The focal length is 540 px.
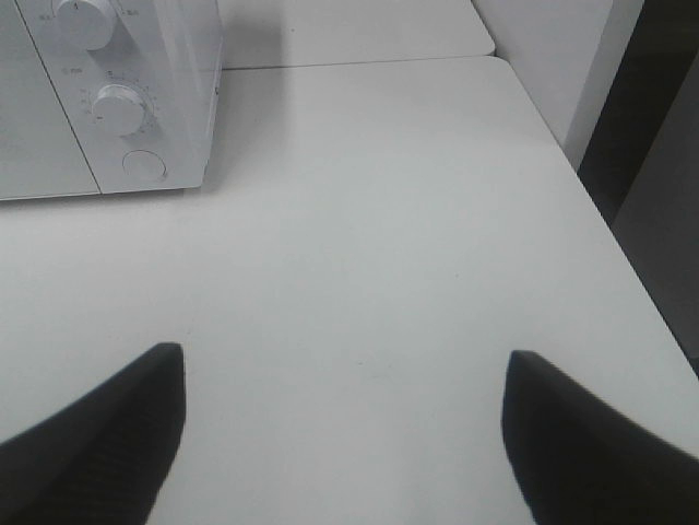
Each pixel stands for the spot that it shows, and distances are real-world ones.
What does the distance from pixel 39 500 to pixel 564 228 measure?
48.4 centimetres

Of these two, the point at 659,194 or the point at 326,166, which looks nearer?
the point at 326,166

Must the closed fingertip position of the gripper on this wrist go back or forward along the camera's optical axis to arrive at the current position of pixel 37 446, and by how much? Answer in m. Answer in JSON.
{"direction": "back", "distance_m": 0.046}

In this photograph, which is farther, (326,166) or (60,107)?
(326,166)

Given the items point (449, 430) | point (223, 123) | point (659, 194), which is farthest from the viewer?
point (659, 194)

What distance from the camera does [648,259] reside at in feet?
4.150

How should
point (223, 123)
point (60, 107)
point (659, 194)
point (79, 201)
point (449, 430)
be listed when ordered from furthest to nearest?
1. point (659, 194)
2. point (223, 123)
3. point (79, 201)
4. point (60, 107)
5. point (449, 430)

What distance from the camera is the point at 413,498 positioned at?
331 millimetres

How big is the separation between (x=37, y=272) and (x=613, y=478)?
0.477 meters

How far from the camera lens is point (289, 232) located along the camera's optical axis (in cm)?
48.6

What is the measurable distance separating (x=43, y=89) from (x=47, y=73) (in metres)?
0.015

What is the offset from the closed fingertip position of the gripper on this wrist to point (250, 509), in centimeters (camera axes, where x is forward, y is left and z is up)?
(20.8, 6.0, -12.7)

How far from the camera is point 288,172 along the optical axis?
54.3cm

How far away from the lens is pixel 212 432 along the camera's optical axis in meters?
0.361

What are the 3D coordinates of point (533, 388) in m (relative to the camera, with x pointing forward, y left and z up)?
(0.107, -0.036, -0.028)

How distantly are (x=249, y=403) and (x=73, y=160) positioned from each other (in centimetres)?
26.3

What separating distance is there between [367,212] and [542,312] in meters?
0.174

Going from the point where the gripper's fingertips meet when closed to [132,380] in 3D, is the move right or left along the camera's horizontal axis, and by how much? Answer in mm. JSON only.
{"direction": "left", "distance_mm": 38}

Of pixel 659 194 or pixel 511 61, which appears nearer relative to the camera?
pixel 511 61

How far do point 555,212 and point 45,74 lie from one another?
1.429ft

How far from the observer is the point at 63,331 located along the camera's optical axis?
41.5 cm

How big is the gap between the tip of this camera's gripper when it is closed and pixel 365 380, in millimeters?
273

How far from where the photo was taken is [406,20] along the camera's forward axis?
30.20 inches

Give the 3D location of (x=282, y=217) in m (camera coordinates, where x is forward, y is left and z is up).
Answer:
(0.499, 0.062, 0.023)

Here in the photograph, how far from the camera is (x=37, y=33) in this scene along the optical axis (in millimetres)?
390

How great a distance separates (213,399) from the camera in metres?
0.376

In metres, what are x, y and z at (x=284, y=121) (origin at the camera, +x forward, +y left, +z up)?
(0.603, 0.073, 0.133)
